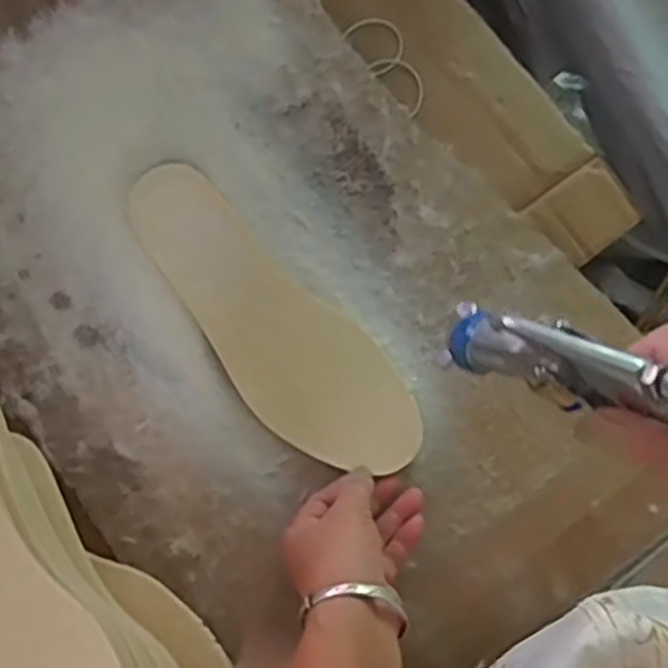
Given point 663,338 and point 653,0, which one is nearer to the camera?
point 663,338

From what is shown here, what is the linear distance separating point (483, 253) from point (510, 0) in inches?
12.16

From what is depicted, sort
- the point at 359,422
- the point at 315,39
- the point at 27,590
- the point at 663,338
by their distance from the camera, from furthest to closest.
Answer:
the point at 315,39 > the point at 359,422 > the point at 27,590 > the point at 663,338

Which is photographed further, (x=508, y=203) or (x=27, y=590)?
(x=508, y=203)

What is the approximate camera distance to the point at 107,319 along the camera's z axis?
0.560 metres

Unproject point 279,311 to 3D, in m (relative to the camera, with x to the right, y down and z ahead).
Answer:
(-0.038, -0.016, 0.557)

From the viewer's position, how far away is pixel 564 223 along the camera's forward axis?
58.6 cm

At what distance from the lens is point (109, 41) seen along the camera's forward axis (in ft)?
1.944

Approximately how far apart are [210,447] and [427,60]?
1.092 ft

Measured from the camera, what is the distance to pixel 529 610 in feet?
1.759

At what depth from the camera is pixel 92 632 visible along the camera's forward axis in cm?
42.4

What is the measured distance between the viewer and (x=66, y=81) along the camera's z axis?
0.585 metres

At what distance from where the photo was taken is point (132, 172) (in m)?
0.576

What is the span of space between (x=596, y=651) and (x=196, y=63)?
1.542 feet

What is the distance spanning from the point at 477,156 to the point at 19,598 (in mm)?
432

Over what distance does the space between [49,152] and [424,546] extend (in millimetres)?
388

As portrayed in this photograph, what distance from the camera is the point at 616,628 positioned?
1.293ft

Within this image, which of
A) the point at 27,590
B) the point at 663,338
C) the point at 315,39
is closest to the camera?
the point at 663,338

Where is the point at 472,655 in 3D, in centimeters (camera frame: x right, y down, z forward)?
(9.4, 21.8, 53.4)

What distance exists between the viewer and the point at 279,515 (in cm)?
54.1

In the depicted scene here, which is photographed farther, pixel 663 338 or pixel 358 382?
pixel 358 382

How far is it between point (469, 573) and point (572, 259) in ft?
0.769

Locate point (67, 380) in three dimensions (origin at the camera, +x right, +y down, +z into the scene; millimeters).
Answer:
(-187, 33, 552)
